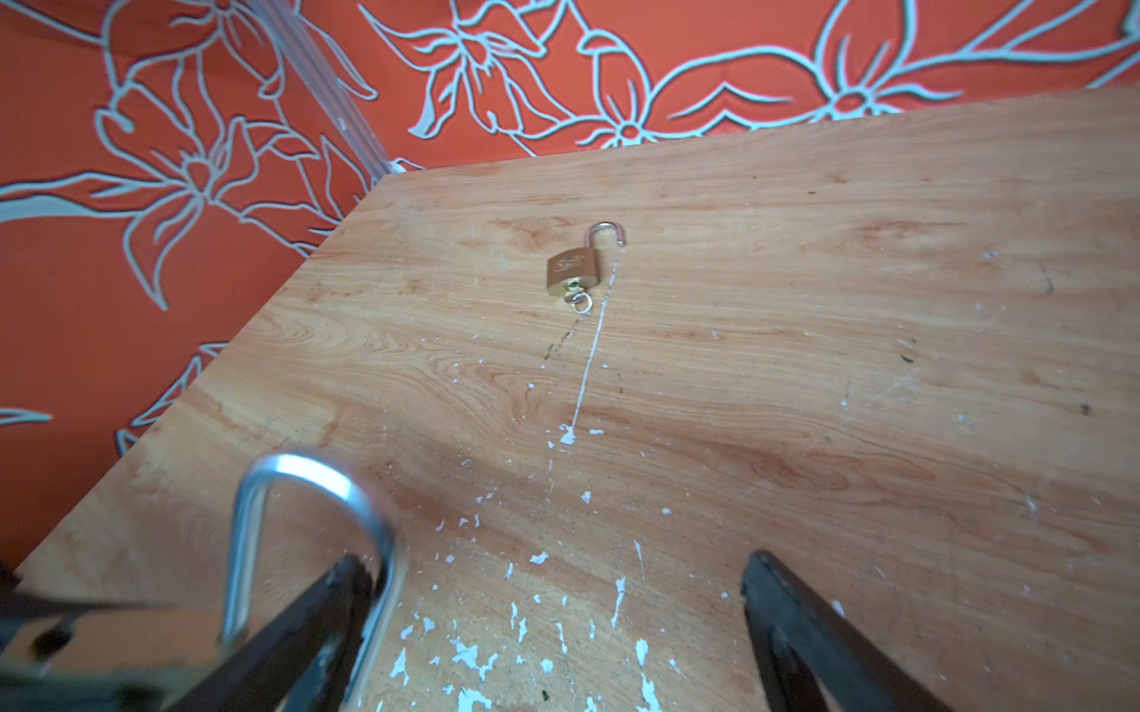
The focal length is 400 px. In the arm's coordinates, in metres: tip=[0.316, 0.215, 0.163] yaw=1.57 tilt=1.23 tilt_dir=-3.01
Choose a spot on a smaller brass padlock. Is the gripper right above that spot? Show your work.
Smaller brass padlock: pixel (572, 268)
Spot straight below the gripper: (662, 652)
Gap right in the image ≈ -0.028 m
Gap up in the image ≈ 0.274 m
Image right, in the arm's axes = (cos(yaw), sin(yaw)) = (cos(1.57), sin(1.57)) = (0.001, 1.000)
Image up, in the arm's axes = (-sin(yaw), cos(yaw)) = (-1.000, 0.001)
Move = gap right × image right + gap up × image up = -0.028 × (0.001, 1.000) + 0.274 × (-1.000, 0.001) = (-0.274, -0.028) m
New position = tip + move = (0.316, 0.215) + (-0.274, -0.028) = (0.042, 0.187) m
Length of the move = √((-0.274)² + (-0.028)²) = 0.275 m
Lined up (within 0.02 m)? 0.275 ≥ 0.02, so no
